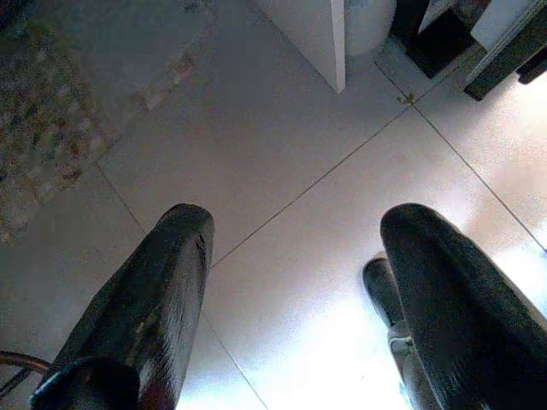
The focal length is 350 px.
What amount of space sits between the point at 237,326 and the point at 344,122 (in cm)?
43.9

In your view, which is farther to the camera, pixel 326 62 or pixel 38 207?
pixel 38 207

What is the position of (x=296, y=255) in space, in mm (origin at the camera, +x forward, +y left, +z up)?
(654, -37, -97)

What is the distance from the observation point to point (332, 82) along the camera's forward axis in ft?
2.019

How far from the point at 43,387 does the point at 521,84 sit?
29.19 inches

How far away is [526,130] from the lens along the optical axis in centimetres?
58.7

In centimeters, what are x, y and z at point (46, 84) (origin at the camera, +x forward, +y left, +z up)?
(79.1, 52.4, 27.2)

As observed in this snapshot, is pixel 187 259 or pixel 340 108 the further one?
pixel 340 108

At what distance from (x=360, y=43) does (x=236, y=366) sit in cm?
61.2

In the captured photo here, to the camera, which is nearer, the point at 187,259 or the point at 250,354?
the point at 187,259

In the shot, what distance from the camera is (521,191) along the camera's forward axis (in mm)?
583

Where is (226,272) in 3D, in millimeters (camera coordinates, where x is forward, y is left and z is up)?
(681, 98, -133)

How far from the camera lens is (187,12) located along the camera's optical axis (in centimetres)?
73.3

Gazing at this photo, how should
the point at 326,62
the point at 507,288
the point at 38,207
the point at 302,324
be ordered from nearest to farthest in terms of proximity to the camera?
the point at 507,288, the point at 326,62, the point at 302,324, the point at 38,207

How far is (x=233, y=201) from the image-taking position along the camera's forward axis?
0.683 meters

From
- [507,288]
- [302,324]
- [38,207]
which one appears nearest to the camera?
[507,288]

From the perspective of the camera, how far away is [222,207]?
27.06 inches

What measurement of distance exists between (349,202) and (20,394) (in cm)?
82.2

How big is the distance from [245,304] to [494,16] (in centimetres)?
58.8

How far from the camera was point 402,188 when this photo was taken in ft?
2.046

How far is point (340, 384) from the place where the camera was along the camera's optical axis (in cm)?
63.0

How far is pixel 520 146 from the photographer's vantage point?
1.925 ft

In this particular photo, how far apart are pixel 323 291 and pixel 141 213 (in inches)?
15.88
